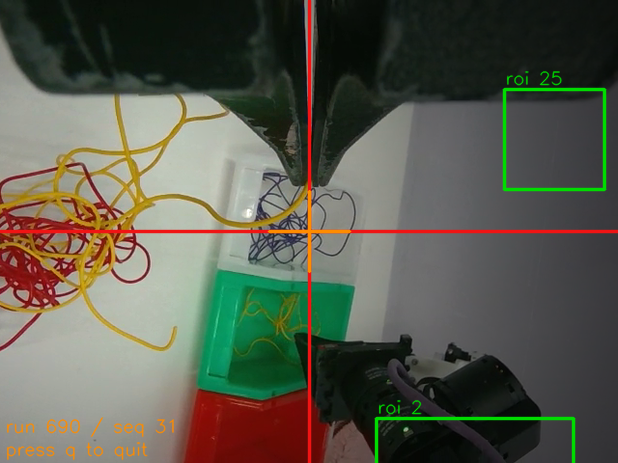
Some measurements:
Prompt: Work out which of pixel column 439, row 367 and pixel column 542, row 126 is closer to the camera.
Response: pixel column 439, row 367

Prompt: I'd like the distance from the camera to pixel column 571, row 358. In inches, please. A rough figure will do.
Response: roughly 24 inches

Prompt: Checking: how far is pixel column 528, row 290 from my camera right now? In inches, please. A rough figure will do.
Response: roughly 26 inches

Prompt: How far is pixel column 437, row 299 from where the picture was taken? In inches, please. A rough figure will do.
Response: roughly 29 inches

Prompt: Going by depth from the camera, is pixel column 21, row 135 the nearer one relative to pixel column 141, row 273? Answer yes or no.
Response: yes

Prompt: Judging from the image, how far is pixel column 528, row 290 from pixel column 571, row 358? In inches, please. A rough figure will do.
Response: roughly 4 inches

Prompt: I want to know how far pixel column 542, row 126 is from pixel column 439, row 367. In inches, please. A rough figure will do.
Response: roughly 18 inches

